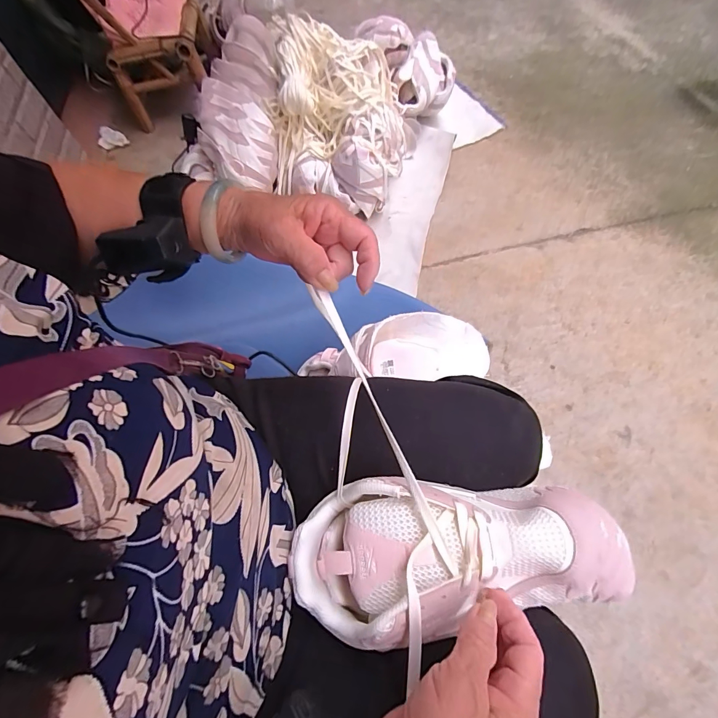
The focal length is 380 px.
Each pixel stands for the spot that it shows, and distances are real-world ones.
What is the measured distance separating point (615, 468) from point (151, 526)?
817mm

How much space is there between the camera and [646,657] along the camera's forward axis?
1.936 feet

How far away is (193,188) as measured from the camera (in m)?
0.293

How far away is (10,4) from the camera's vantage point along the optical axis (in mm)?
1300

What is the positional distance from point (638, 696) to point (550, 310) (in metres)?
0.707

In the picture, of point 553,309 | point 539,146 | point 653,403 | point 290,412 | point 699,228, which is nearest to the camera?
point 290,412

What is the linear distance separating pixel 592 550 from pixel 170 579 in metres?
0.274

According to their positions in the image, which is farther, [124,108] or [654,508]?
[124,108]

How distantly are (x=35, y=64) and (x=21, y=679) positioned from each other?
79.32 inches

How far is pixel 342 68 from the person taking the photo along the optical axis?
3.064ft

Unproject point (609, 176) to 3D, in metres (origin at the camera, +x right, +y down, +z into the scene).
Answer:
(0.744, -0.541, 1.121)

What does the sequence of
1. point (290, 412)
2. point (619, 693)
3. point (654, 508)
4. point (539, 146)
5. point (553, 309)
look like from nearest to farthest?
point (290, 412) → point (619, 693) → point (654, 508) → point (553, 309) → point (539, 146)

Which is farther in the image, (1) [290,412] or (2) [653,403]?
(2) [653,403]

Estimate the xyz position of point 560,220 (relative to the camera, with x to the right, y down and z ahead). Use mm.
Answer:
(552, -380, 1036)

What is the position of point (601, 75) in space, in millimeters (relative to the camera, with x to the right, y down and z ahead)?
(858, -1004, 1339)

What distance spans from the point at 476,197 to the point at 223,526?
1108mm

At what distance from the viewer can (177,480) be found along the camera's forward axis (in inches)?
8.64

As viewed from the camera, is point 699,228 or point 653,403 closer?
point 653,403

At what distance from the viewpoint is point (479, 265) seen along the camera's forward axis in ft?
3.206

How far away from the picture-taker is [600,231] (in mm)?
1024

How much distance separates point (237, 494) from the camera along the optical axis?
0.280 meters

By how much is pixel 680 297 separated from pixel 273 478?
1.054 m

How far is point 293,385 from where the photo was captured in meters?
0.398
